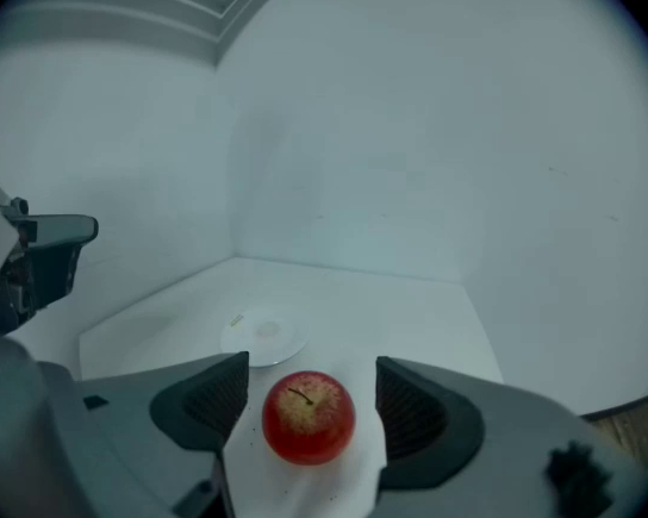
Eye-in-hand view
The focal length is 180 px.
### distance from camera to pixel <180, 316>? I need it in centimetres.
32.5cm.

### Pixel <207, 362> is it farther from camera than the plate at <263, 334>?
no

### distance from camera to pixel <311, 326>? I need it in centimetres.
Its depth is about 30.6cm.

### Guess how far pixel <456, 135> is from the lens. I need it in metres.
I'd say 0.309m.

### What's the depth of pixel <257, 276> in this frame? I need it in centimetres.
Looks like 50.1cm.

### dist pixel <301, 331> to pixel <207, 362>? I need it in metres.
~0.233m

